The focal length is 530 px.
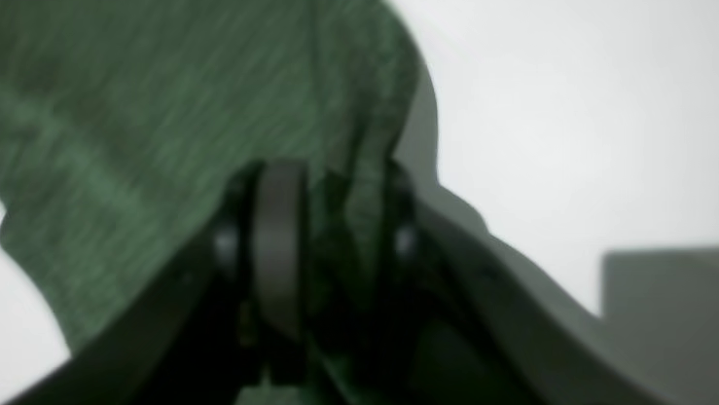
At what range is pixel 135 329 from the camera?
0.07 metres

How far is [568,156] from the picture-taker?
4.74 inches

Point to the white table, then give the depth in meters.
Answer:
(666, 52), 0.113 meters

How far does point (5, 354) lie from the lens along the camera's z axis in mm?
199

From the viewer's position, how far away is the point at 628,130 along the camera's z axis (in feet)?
0.38

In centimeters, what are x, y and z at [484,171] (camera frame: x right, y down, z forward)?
(3.0, -0.7, 12.8)

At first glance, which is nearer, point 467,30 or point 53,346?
point 467,30

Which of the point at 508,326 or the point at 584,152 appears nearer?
the point at 508,326

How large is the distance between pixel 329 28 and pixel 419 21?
2.3cm

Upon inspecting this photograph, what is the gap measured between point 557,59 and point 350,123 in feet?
0.16

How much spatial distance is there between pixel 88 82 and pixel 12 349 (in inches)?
4.21

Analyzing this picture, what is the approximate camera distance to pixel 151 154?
15.7 cm

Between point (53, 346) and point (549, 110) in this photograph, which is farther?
point (53, 346)

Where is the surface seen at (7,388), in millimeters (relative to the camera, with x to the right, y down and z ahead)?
(-134, 71, 199)

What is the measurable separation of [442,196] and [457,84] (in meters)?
0.03

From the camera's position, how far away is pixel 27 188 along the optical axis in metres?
0.18

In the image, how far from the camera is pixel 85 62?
17.0cm

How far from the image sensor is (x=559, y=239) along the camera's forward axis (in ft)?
0.40
